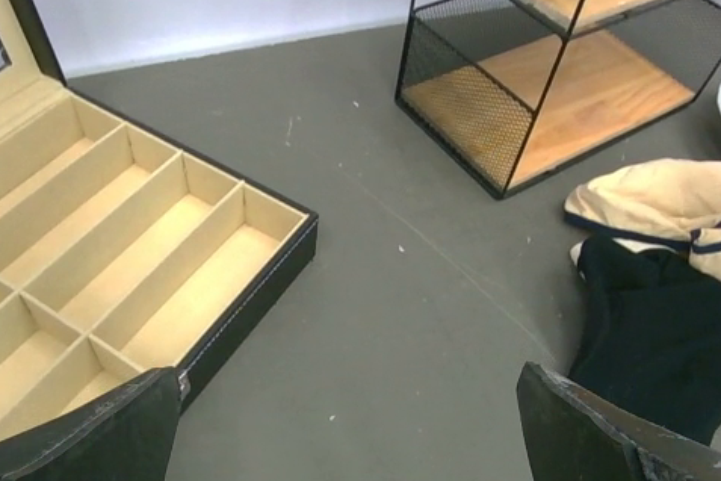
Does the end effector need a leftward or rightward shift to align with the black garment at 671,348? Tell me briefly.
Pretty sure it's right.
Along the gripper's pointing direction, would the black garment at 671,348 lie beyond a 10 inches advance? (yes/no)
no
